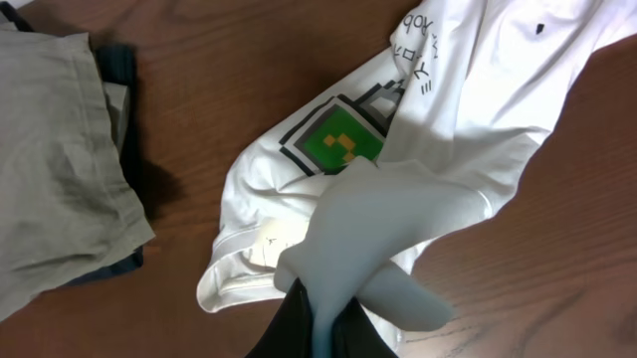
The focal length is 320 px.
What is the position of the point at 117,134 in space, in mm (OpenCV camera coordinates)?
(-202, -45, 319)

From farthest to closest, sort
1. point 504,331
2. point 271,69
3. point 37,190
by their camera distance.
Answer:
point 271,69 > point 504,331 > point 37,190

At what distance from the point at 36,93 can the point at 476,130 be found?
1.293ft

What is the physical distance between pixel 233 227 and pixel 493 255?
0.243 metres

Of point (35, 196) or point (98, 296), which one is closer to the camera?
point (35, 196)

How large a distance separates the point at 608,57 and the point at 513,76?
0.103m

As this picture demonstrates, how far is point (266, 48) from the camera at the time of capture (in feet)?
1.149

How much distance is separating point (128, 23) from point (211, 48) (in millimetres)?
113

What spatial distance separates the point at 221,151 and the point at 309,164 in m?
0.107

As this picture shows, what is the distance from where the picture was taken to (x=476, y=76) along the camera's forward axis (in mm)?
286

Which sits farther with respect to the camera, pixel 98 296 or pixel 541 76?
pixel 98 296

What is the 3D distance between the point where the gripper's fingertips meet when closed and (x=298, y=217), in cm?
20.1

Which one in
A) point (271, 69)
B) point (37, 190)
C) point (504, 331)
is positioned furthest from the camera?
point (271, 69)

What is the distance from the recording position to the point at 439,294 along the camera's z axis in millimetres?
300

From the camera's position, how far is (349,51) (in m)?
0.336

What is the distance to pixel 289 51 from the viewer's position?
0.346 metres

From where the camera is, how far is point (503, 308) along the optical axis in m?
0.291

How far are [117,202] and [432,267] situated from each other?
294 mm

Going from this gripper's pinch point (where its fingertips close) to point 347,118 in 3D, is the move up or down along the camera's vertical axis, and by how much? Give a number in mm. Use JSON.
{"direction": "up", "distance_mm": 91}

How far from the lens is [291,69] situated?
34.3 centimetres

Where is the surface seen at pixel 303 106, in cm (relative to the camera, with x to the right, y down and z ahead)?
(-1.9, -7.6, 33.7)

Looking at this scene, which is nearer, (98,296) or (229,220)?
(229,220)

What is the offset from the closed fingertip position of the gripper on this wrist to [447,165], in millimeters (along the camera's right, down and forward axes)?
(112, -46, 189)

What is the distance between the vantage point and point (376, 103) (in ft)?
1.022

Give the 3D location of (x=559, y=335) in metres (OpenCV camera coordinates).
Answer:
(0.211, 0.138, 0.282)

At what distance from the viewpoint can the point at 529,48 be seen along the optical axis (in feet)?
0.922

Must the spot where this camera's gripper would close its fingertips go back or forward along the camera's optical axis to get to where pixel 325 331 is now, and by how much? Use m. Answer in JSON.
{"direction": "back", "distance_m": 0.023}
